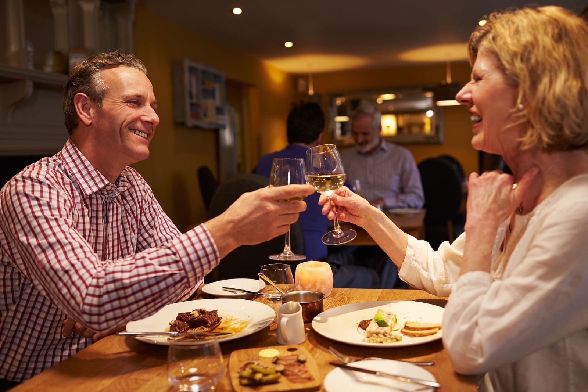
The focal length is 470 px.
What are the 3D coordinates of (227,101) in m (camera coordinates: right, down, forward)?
(-1.06, -1.51, 7.55)

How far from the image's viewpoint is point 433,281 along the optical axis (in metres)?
1.40

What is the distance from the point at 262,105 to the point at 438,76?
3.44 meters

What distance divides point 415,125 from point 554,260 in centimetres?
844

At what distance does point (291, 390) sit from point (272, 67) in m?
8.08

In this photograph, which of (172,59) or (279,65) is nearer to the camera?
(172,59)

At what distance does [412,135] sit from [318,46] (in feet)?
9.62

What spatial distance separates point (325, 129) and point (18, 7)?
22.6 ft

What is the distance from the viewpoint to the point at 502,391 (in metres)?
1.10

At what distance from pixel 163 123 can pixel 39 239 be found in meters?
4.32

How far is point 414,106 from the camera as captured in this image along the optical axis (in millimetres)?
8961

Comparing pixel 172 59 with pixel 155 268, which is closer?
pixel 155 268

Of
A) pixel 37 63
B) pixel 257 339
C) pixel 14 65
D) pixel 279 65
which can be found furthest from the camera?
pixel 279 65

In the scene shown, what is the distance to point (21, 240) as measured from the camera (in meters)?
1.12

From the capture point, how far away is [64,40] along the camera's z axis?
152 inches

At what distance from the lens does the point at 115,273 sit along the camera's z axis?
1030 millimetres

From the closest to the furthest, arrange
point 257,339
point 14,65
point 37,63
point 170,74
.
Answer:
point 257,339
point 14,65
point 37,63
point 170,74

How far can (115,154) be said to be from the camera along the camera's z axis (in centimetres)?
148

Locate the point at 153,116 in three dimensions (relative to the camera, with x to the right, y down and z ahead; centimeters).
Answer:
(-46, -26, 156)

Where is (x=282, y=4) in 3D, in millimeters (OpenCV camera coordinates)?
(-119, -2034, 5031)

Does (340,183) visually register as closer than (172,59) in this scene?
Yes

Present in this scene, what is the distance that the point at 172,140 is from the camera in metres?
5.42

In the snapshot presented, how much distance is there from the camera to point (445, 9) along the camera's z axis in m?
5.51
